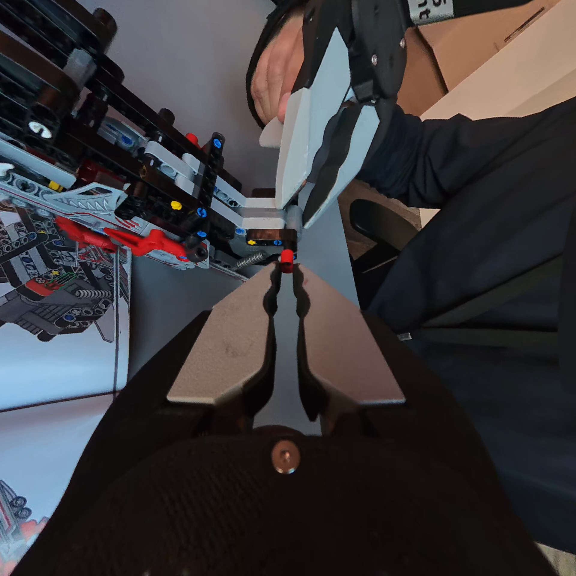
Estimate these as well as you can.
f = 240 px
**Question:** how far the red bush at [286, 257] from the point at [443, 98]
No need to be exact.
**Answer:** 332 centimeters

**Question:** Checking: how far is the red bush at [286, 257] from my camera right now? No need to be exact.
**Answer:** 14 centimeters

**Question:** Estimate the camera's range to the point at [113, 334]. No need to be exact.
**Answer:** 13 centimeters

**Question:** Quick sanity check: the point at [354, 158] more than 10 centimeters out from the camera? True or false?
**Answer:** true

